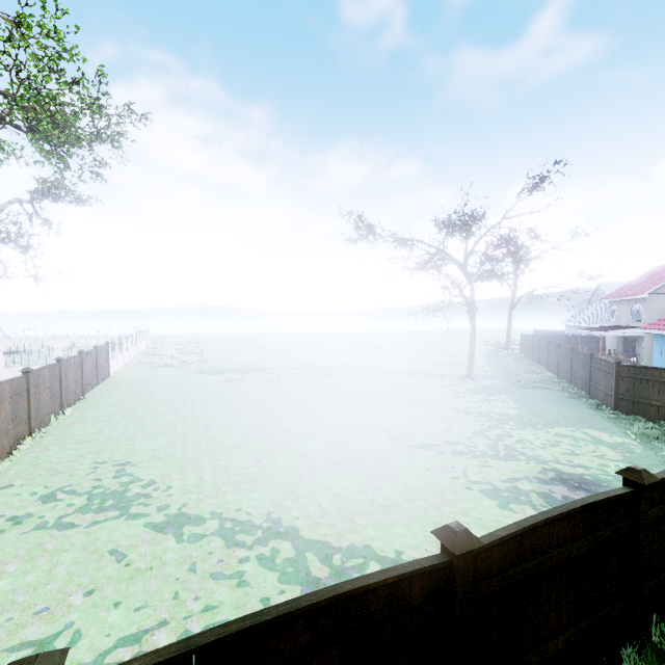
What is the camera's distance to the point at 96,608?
5.12 metres

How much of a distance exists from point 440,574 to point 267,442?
961 centimetres

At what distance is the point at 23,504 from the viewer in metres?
7.91

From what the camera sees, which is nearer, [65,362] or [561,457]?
[561,457]

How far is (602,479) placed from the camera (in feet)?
30.3

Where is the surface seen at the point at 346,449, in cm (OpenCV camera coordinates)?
(47, 395, 1123)

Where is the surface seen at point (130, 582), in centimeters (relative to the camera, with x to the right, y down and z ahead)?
(-341, 422, 562)

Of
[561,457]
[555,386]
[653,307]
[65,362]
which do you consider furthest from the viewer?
[653,307]

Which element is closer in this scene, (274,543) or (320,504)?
(274,543)

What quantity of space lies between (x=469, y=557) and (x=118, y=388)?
22.6 metres

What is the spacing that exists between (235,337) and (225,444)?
204 feet

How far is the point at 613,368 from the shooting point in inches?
607

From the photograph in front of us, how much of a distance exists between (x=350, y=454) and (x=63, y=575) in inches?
287

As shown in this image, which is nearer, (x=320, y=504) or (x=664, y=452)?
(x=320, y=504)

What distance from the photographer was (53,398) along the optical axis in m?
14.2

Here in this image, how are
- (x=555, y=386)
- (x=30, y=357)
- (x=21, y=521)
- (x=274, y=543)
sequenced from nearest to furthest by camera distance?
(x=274, y=543), (x=21, y=521), (x=555, y=386), (x=30, y=357)

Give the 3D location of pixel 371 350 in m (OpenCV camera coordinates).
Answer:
(5.29, 2.47, 45.16)

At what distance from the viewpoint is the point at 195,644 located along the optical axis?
2145 mm

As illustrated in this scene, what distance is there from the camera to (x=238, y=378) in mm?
23609

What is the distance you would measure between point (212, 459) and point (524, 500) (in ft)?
28.7

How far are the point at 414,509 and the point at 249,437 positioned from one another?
21.9 feet

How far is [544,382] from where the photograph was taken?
22.7 metres

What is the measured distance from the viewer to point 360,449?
1123 cm
